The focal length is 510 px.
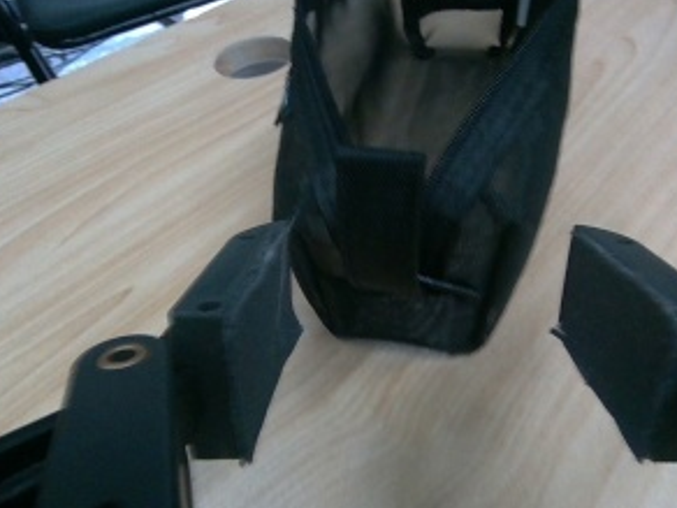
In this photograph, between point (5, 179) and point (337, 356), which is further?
point (5, 179)

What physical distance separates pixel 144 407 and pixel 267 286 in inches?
1.19

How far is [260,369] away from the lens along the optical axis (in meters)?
0.08

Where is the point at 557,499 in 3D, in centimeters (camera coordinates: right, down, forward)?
(5.9, 6.6, 13.0)

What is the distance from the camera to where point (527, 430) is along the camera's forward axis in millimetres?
143

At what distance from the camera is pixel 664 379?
0.231 ft

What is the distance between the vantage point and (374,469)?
0.470 ft

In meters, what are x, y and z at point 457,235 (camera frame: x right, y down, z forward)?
(0.031, -0.005, 0.126)

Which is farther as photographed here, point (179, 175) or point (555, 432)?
point (179, 175)

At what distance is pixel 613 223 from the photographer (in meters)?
0.19

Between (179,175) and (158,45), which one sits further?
(158,45)

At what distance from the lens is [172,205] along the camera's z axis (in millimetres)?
231

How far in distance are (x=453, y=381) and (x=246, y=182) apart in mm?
132

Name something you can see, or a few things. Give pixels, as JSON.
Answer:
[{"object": "black mesh pencil pouch", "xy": [418, 189]}]

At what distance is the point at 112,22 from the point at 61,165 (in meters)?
0.73

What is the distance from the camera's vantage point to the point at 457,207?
12.3 centimetres

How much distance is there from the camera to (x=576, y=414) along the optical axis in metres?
0.14

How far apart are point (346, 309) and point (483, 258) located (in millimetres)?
47
